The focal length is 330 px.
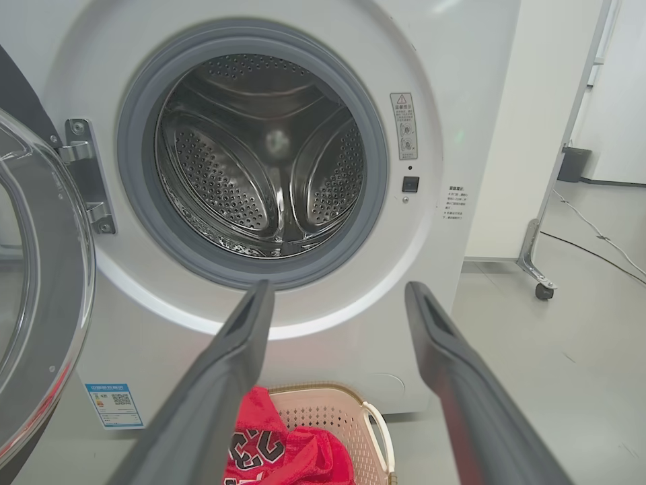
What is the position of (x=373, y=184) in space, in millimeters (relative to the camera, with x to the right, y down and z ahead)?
(68, -76, 436)

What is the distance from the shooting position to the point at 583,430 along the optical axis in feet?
1.993

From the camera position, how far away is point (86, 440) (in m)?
0.576

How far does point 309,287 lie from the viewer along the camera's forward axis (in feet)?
1.628

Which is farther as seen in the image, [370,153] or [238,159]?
[238,159]

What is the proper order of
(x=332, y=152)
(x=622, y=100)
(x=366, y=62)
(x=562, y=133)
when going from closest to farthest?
(x=366, y=62), (x=332, y=152), (x=562, y=133), (x=622, y=100)

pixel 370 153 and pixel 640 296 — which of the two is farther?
pixel 640 296

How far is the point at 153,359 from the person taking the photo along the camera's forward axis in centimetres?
50.6

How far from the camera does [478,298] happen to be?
3.546 feet

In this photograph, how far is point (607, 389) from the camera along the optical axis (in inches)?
27.90

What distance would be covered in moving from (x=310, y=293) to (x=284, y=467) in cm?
25.0

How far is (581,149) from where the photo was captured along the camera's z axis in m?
2.822

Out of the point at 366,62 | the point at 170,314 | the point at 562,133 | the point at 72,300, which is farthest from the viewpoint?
the point at 562,133

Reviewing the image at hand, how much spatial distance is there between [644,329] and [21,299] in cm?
145.6

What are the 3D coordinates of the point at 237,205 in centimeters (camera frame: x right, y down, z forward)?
(-20.6, -8.9, 82.4)

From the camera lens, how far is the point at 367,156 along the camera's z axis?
42.4cm

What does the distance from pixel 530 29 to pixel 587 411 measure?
0.989 m

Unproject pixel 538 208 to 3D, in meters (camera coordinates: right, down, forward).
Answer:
(0.764, -0.121, 1.110)

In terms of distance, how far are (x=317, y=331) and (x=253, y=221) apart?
16.62 inches

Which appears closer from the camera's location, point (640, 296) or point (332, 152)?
point (332, 152)

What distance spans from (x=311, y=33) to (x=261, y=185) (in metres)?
0.475

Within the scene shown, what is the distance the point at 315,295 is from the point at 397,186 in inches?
7.92

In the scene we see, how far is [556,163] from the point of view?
104.0 cm
